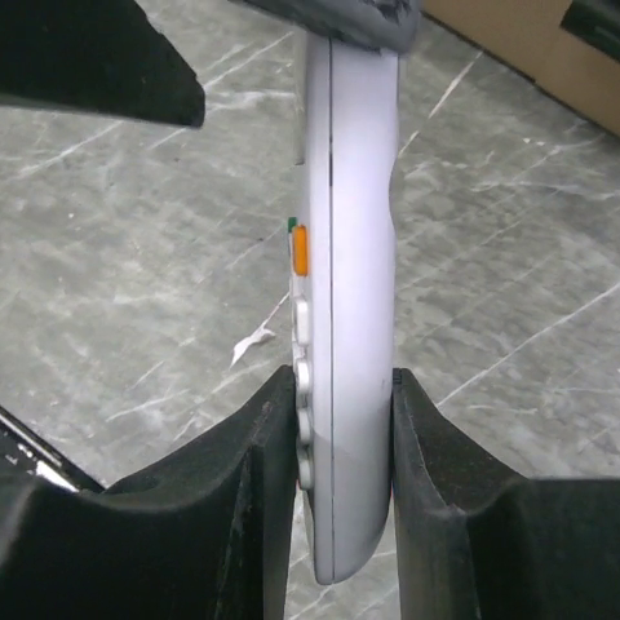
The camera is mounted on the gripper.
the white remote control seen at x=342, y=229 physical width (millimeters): 20
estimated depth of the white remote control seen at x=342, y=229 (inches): 4.0
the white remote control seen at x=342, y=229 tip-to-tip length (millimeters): 108
